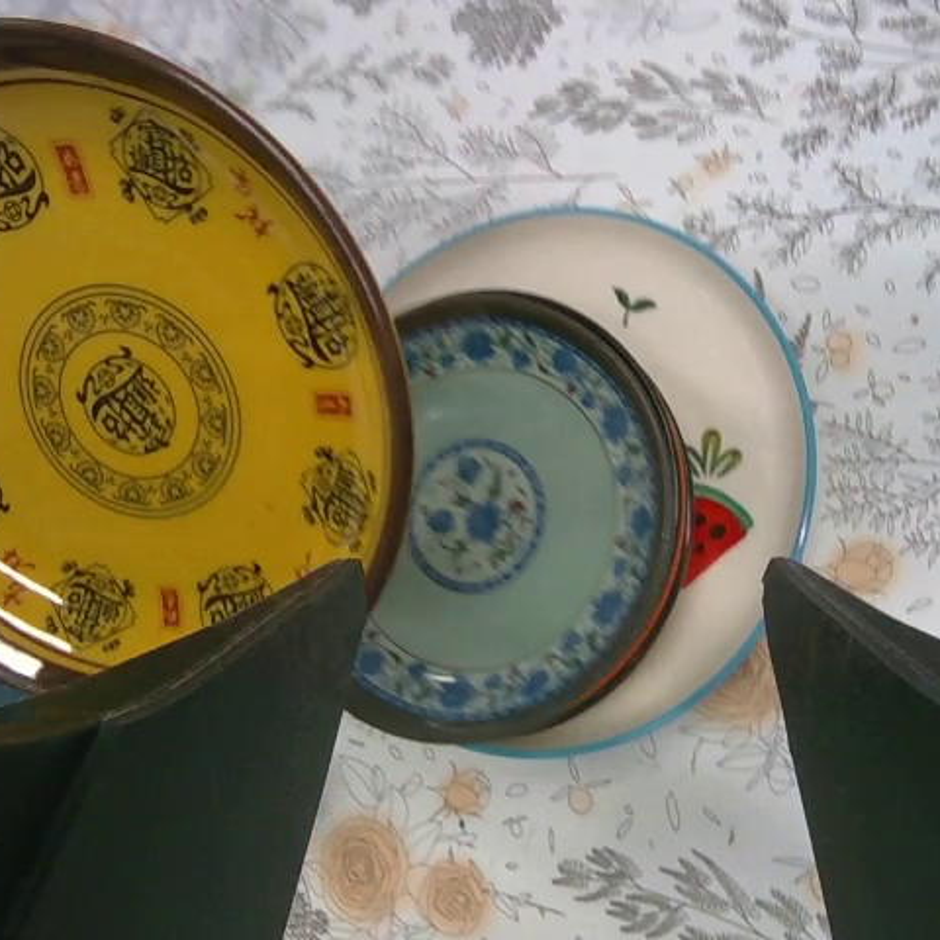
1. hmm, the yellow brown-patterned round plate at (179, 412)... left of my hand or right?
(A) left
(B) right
A
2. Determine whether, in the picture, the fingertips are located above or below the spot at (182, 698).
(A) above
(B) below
A
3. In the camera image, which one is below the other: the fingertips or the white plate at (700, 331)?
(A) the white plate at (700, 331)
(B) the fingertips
B
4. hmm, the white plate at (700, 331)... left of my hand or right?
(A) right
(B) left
A
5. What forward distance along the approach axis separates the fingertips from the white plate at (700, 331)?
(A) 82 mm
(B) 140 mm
B
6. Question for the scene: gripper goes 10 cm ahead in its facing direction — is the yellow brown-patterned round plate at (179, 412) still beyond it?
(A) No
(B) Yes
A
